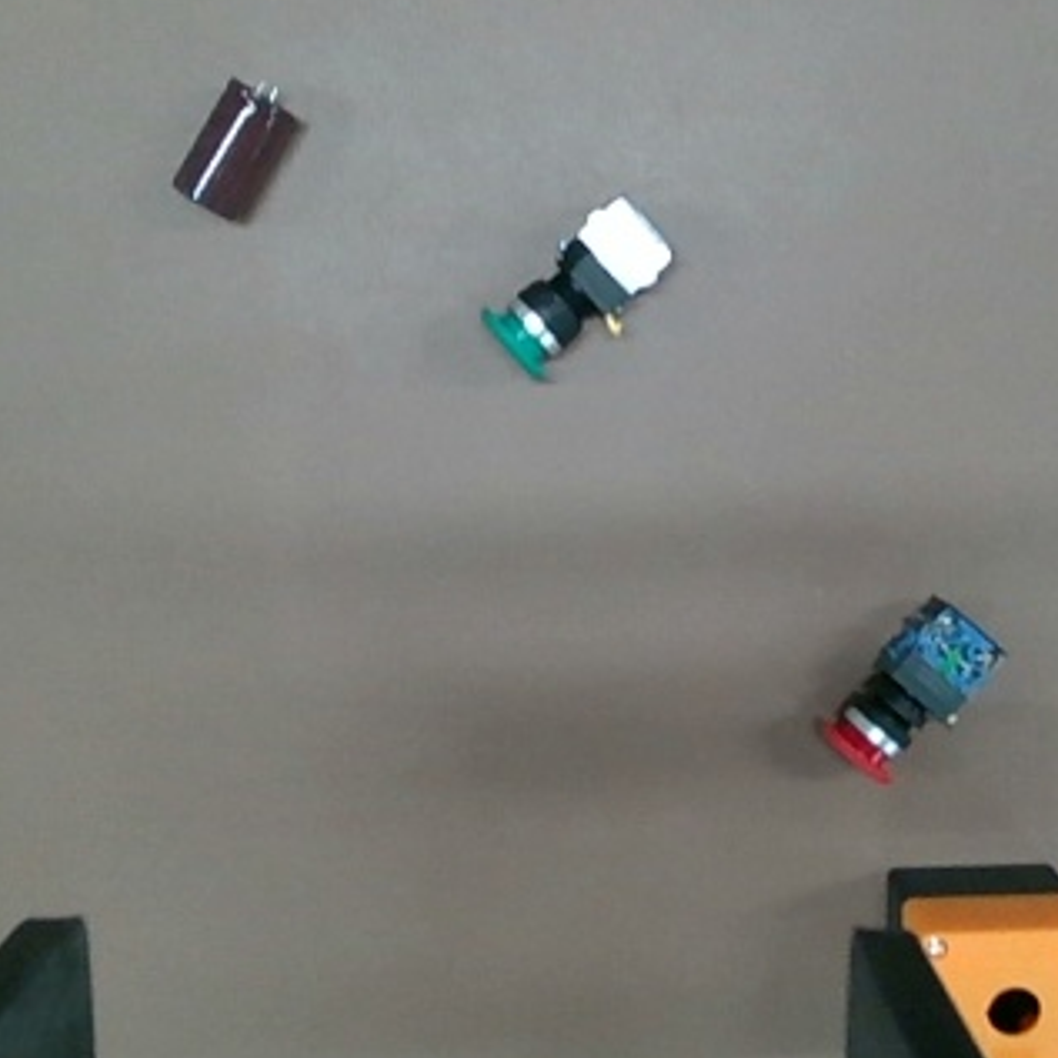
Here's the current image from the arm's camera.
Would light from a torch held at the dark cylinder at (x=238, y=148) have to travel right or left across the picture to reach the red-capped switch at (x=909, y=685)?
Answer:
right
If the dark cylinder at (x=238, y=148) were slid sideways to the farther side edge of the photo, which edge would it reach, right or left?
Answer:
right
If a hook dragged the red-capped switch at (x=909, y=685) horizontally until it reached the nearer side edge of the picture, would it move right or left?
Answer:
right
